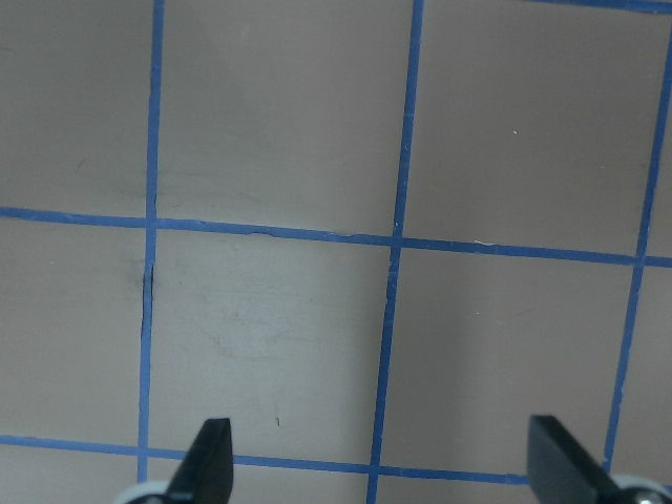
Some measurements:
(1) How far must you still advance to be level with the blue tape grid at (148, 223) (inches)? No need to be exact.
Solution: That'd be 13 inches.
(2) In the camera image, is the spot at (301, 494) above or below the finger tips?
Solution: In the camera image, the spot at (301, 494) is below the finger tips.
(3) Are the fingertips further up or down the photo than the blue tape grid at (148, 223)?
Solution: In the photo, the fingertips appear further down.
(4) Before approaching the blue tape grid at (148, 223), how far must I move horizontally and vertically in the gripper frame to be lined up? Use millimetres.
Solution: Shift 199 millimetres to the left and 54 millimetres up.
